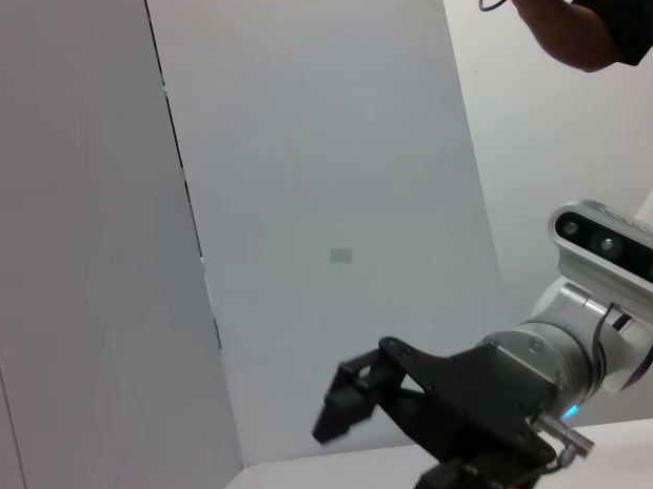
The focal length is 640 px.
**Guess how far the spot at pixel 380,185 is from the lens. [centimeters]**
I'd estimate 86.9 centimeters.

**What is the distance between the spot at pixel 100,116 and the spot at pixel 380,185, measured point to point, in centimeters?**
I get 36.4 centimeters.

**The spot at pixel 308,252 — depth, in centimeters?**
It's about 88.9 centimeters away.

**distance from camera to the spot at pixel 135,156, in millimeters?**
Close to 813 millimeters.

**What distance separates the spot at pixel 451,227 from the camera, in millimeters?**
Estimated at 848 millimeters.

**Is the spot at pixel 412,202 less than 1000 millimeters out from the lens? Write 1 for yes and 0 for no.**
1

